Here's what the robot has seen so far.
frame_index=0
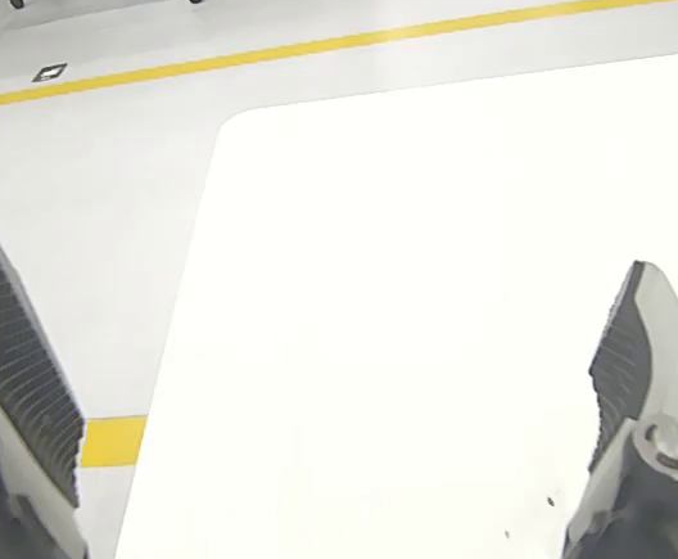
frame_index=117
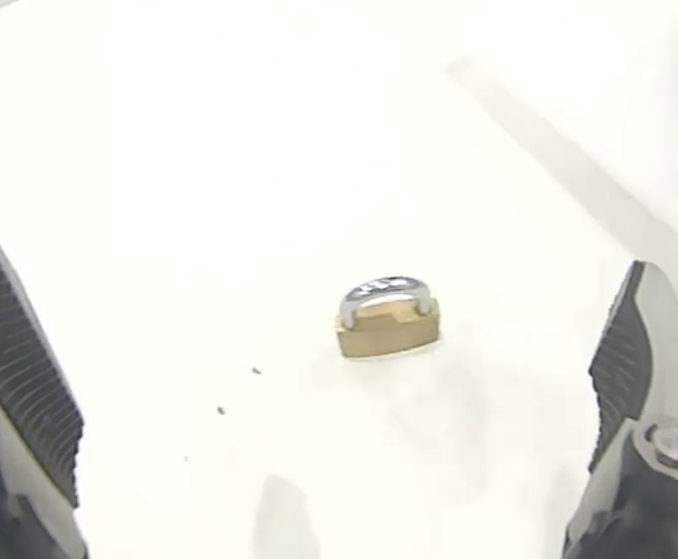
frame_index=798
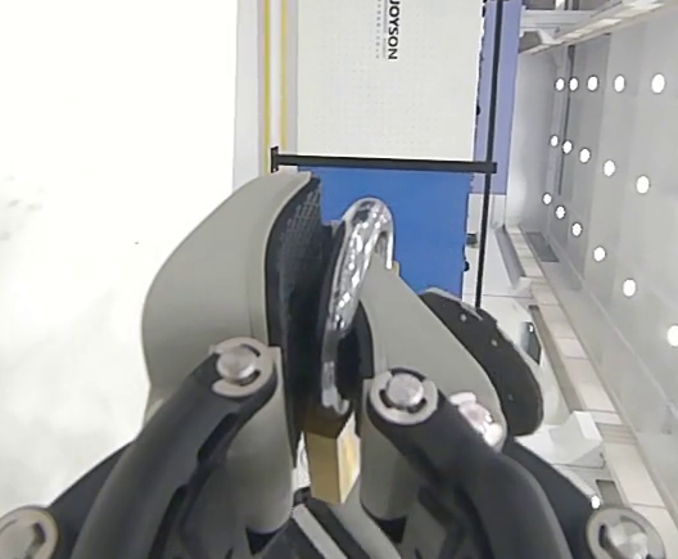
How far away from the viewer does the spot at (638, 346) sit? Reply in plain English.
From the viewpoint of this photo, the spot at (638, 346) is 9.07 m away.
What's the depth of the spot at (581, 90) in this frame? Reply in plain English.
From the lens, the spot at (581, 90) is about 9.52 m away.
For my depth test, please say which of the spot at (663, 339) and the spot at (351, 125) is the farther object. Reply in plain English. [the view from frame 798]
Of the spot at (663, 339) and the spot at (351, 125), the one farther from the camera is the spot at (663, 339).
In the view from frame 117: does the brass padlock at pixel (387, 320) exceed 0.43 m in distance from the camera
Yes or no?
no
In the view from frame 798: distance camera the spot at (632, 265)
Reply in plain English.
From the lens, the spot at (632, 265) is about 9.24 m away.
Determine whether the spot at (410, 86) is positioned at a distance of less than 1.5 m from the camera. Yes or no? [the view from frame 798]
no
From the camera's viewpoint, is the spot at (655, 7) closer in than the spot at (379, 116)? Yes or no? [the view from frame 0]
no
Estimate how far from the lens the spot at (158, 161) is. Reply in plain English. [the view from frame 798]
Measured from the camera, the spot at (158, 161) is 0.51 m away.
